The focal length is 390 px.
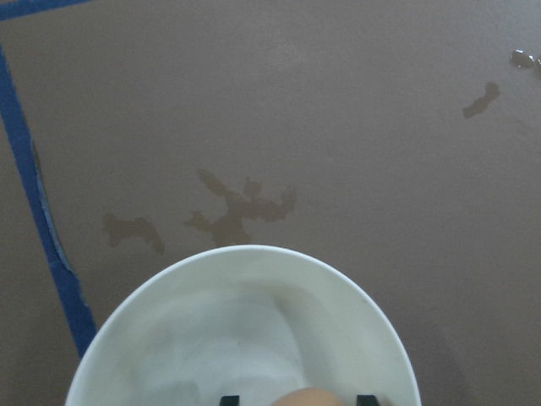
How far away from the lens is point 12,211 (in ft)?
0.589

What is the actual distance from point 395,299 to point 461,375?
49mm

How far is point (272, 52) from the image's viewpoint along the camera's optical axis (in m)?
0.230

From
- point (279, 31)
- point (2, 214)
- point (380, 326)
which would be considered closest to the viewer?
point (380, 326)

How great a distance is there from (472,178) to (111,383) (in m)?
0.214

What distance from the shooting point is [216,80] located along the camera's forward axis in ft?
0.715

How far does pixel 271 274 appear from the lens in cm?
16.5

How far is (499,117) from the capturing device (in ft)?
0.814

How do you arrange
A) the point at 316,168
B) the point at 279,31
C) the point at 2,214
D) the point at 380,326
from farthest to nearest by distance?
the point at 279,31
the point at 316,168
the point at 2,214
the point at 380,326

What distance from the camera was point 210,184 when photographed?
201mm

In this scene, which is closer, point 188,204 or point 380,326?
point 380,326

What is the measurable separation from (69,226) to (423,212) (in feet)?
0.599

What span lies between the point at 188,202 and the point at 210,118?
0.048m

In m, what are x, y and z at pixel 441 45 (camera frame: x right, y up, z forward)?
(0.111, 0.104, 0.256)

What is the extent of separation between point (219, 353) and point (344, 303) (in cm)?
6.2

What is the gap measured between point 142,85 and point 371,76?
0.133 meters

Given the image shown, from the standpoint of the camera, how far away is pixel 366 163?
0.725 feet

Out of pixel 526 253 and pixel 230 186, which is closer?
pixel 230 186

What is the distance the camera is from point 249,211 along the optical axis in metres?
0.201

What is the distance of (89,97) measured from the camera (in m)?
0.202

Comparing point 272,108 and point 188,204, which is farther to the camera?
point 272,108

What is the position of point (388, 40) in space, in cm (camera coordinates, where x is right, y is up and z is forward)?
(7.4, 10.5, 24.9)

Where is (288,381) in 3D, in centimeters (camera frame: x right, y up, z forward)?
(0.8, -8.0, 17.9)
